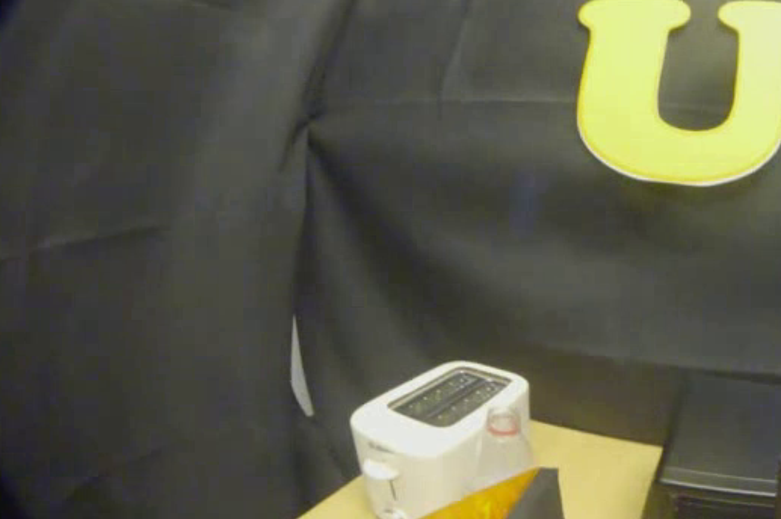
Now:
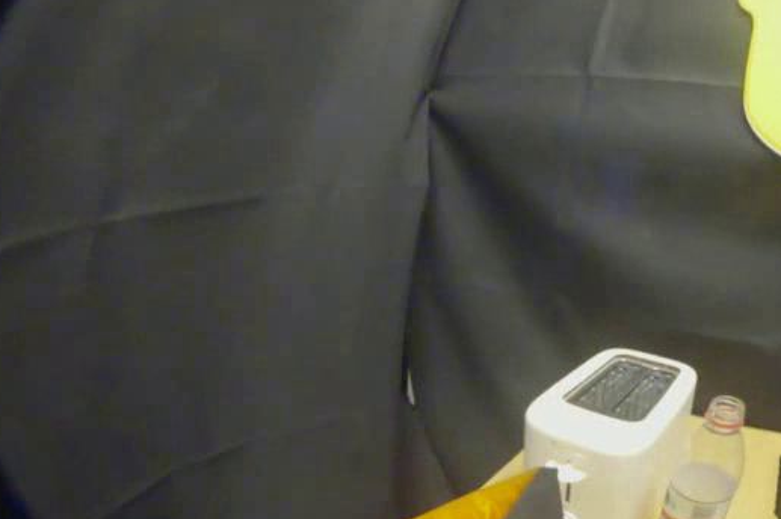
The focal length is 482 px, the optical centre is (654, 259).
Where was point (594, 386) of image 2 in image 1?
[425, 396]
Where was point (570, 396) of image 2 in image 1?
[397, 404]
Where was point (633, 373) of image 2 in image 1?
[468, 384]
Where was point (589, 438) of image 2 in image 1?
[406, 443]
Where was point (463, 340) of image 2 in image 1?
[347, 355]
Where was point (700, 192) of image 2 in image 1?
[538, 207]
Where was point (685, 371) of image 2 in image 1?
[516, 382]
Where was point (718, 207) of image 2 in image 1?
[556, 221]
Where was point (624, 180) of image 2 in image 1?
[470, 199]
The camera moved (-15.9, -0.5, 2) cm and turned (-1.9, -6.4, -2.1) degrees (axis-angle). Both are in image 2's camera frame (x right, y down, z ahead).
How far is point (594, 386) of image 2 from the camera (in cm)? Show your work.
Match in image 1: (425, 396)
Lens distortion: too large to triangulate
Depth by eye ≈ 52.3 cm
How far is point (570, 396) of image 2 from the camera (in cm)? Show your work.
Match in image 1: (397, 404)
Lens distortion: too large to triangulate
Depth by eye ≈ 49.0 cm
